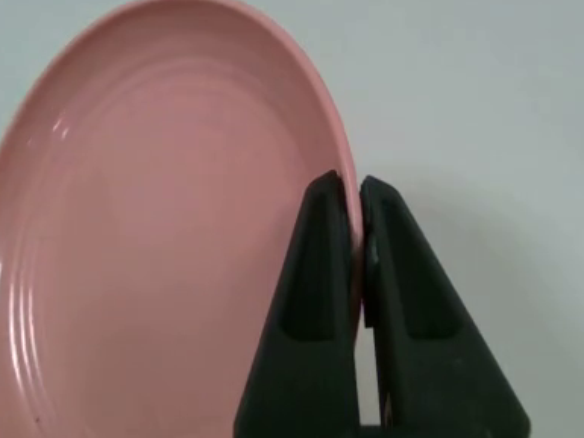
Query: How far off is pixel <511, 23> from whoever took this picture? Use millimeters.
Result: about 346 millimeters
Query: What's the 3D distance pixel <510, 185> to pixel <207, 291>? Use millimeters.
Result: about 187 millimeters
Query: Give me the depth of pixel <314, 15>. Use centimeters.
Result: about 39.7 centimeters
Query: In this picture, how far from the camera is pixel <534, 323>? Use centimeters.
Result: about 21.9 centimeters
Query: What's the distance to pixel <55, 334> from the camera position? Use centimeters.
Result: about 18.1 centimeters
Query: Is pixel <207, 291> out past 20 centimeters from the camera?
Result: no
